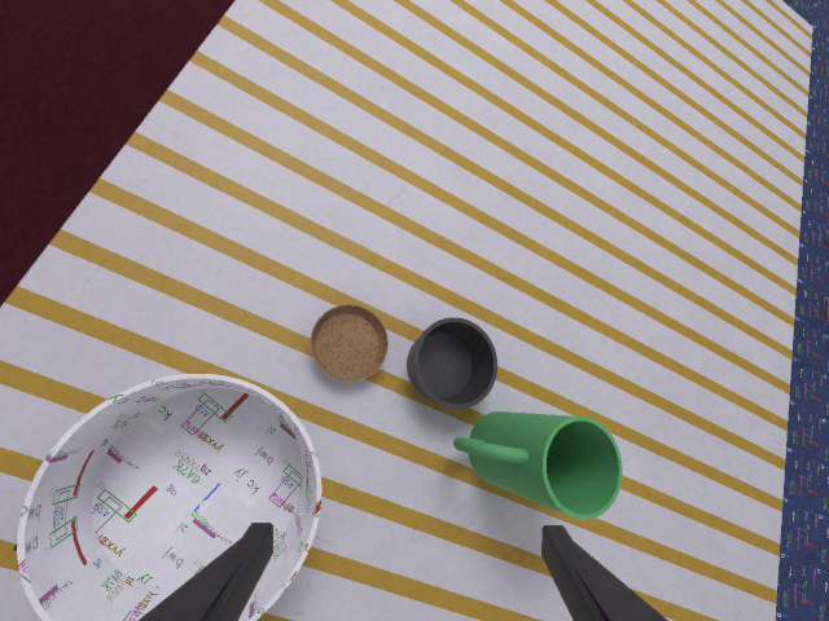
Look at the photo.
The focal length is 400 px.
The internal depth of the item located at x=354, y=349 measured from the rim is 0.5 inches.
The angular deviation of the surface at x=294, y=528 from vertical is 6 deg.
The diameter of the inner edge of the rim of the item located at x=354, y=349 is 2.5 inches.
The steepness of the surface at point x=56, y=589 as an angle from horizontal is 88 deg.
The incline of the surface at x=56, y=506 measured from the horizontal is 87 deg.
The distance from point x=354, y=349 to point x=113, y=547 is 8.3 inches.
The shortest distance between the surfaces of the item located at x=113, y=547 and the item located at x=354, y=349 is 1.6 inches.
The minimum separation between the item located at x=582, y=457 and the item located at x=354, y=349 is 3.3 inches.
